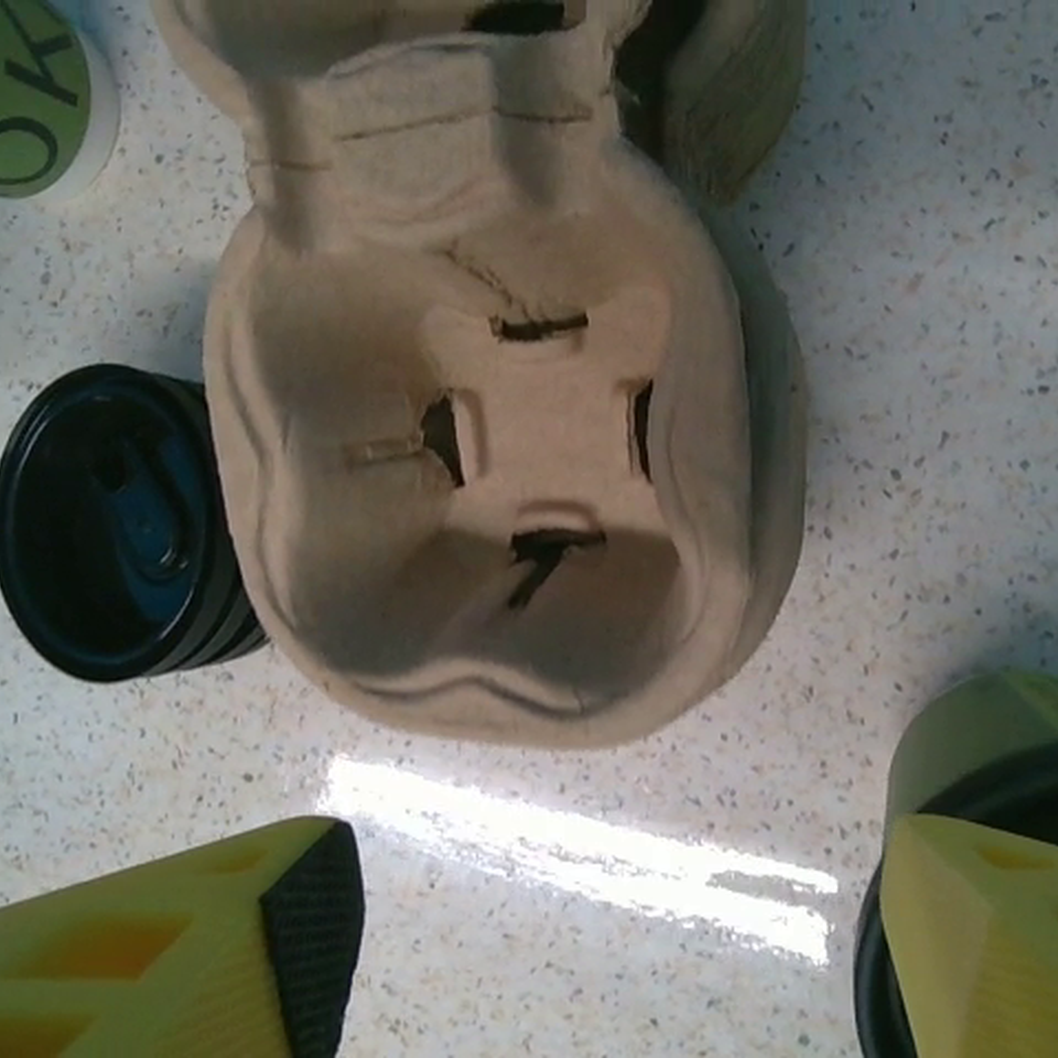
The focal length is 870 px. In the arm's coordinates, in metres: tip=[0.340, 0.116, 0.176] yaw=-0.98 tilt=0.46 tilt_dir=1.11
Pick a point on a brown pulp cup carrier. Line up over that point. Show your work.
Brown pulp cup carrier: at (508, 395)
Where the gripper would land: (688, 726)
Offset right in the image ≈ -0.044 m
Offset up in the image ≈ 0.058 m
Image right, in the arm's axes = (cos(yaw), sin(yaw)) = (cos(-0.98), sin(-0.98)) = (0.557, -0.830)
Image up, in the arm's axes = (-sin(yaw), cos(yaw)) = (0.830, 0.557)
Move = offset right × image right + offset up × image up = -0.044 × (0.557, -0.830) + 0.058 × (0.830, 0.557) = (0.024, 0.069) m
Target = tip + move = (0.340, 0.116) + (0.024, 0.069) = (0.364, 0.185) m
Length of the move = √(0.024² + 0.069²) = 0.073 m
Already lined up (within 0.02 m)? 0.073 ≥ 0.02, so no
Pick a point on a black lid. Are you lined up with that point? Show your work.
Black lid: at (111, 549)
Where the gripper would land: (688, 726)
Offset right in the image ≈ -0.188 m
Offset up in the image ≈ 0.021 m
Image right, in the arm's axes = (cos(yaw), sin(yaw)) = (cos(-0.98), sin(-0.98)) = (0.557, -0.830)
Image up, in the arm's axes = (-sin(yaw), cos(yaw)) = (0.830, 0.557)
Move = offset right × image right + offset up × image up = -0.188 × (0.557, -0.830) + 0.021 × (0.830, 0.557) = (-0.087, 0.168) m
Target = tip + move = (0.340, 0.116) + (-0.087, 0.168) = (0.253, 0.284) m
Length of the move = √((-0.087)² + 0.168²) = 0.189 m
Lined up (within 0.02 m)? 0.189 ≥ 0.02, so no
